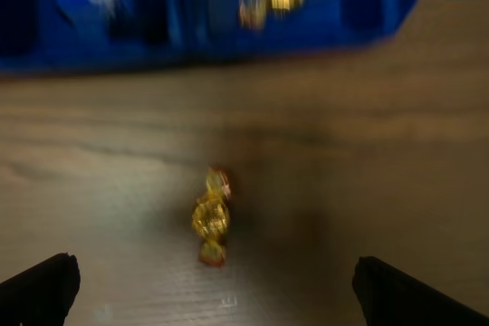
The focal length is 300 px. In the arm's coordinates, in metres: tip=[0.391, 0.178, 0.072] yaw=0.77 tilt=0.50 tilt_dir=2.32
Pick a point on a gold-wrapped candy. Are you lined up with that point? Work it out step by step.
Gold-wrapped candy: pixel (212, 220)
Where the gripper would land: (219, 222)
Gap right in the image ≈ -0.004 m
Gap up in the image ≈ 0.000 m
Image right, in the arm's axes = (cos(yaw), sin(yaw)) = (cos(0.77), sin(0.77)) = (0.718, 0.696)
Image up, in the arm's axes = (-sin(yaw), cos(yaw)) = (-0.696, 0.718)
Move = gap right × image right + gap up × image up = -0.004 × (0.718, 0.696) + 0.000 × (-0.696, 0.718) = (-0.003, -0.003) m
New position = tip + move = (0.391, 0.178) + (-0.003, -0.003) = (0.388, 0.175) m
Length of the move = √((-0.003)² + (-0.003)²) = 0.004 m
Lined up (within 0.02 m)? 0.004 < 0.02, so yes
